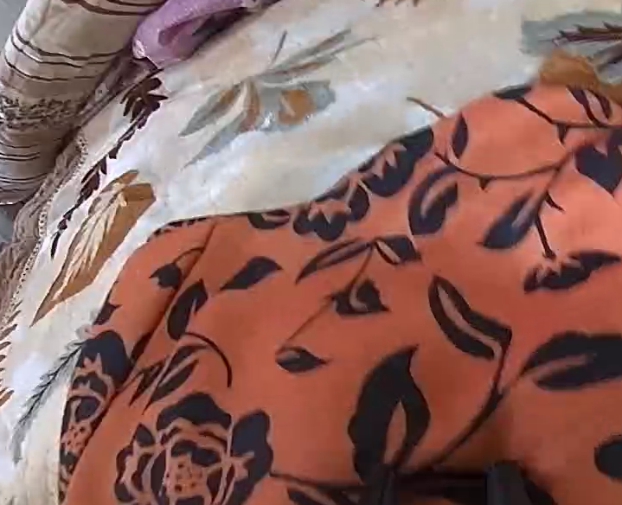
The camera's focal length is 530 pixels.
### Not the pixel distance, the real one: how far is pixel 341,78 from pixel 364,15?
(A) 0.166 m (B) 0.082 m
B

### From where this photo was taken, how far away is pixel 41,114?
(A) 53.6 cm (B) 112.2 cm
A

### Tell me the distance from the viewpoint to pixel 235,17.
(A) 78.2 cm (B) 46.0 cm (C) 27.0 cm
B

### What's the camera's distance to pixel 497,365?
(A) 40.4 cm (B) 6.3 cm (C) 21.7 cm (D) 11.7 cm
D

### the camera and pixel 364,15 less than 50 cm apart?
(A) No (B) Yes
B

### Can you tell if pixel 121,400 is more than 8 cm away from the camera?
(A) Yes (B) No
A

